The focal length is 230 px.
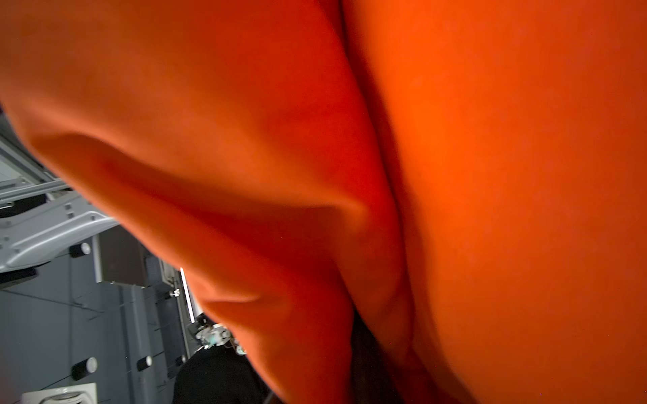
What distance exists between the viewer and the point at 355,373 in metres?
0.07

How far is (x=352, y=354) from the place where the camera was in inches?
2.71

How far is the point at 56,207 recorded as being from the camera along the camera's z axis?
9.38 inches

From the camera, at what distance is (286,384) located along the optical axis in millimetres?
60

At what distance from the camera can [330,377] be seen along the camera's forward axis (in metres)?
0.07
